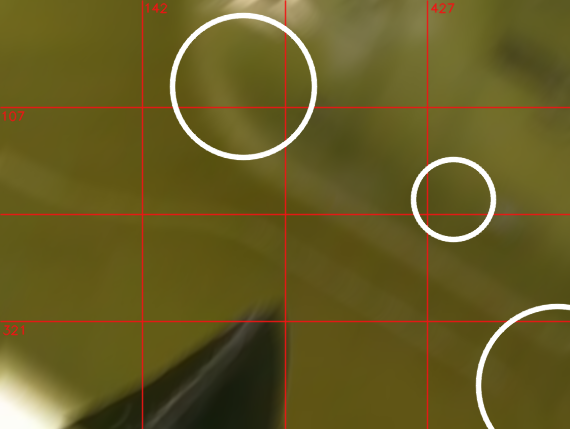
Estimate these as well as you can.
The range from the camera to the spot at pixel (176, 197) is 10.6 inches.
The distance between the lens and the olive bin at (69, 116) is 10.6 inches.
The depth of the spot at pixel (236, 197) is 11.1 inches.
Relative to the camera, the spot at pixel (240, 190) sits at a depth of 11.2 inches.
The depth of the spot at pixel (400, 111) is 11.4 inches.
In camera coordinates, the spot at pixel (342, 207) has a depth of 11.6 inches.
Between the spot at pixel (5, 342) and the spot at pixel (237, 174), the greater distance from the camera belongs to the spot at pixel (237, 174).
